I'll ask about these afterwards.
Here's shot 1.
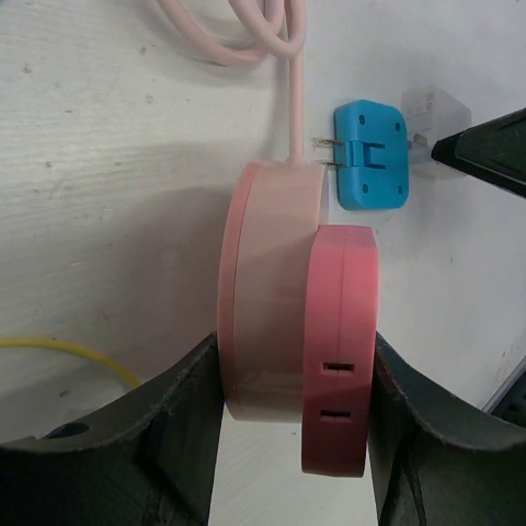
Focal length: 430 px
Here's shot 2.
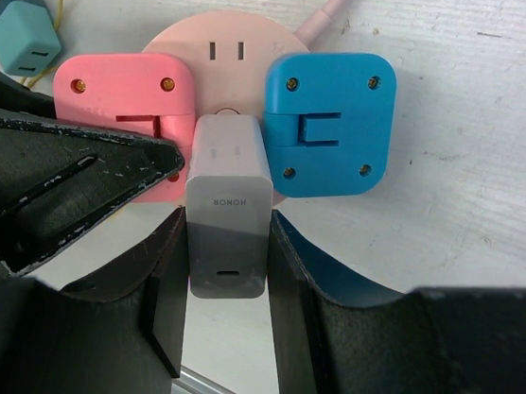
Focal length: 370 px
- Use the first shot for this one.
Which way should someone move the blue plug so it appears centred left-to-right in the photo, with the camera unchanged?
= left
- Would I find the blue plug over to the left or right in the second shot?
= left
